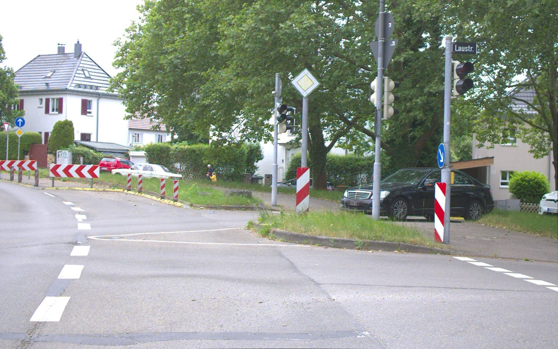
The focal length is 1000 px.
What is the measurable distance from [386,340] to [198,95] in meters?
36.3

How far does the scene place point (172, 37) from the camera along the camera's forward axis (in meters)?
43.5

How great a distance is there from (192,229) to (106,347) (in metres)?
12.2

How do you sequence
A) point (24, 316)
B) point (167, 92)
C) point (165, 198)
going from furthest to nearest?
point (167, 92), point (165, 198), point (24, 316)

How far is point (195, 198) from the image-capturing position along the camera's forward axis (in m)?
29.6

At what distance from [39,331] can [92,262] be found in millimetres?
5593

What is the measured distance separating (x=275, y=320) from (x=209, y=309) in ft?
2.95

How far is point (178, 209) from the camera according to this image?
26.7 meters

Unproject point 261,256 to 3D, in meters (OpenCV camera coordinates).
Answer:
(-0.23, 1.28, 14.92)

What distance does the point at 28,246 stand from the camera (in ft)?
52.3

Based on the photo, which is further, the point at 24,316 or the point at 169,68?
the point at 169,68

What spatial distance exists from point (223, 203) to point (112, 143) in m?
52.2

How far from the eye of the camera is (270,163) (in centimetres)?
7103

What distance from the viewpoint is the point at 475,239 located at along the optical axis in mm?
18292

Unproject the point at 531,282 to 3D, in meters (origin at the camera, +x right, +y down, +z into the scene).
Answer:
(3.27, 1.43, 12.77)

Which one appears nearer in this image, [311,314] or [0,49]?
[311,314]

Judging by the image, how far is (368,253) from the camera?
1561 cm

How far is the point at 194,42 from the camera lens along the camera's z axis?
39844 millimetres

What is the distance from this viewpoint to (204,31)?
1612 inches

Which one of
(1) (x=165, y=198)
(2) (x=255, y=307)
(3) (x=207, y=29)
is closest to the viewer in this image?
(2) (x=255, y=307)

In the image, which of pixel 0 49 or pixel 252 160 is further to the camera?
pixel 0 49

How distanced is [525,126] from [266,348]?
48.9 m

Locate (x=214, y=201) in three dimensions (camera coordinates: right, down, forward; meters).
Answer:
(-1.78, 0.86, 28.33)
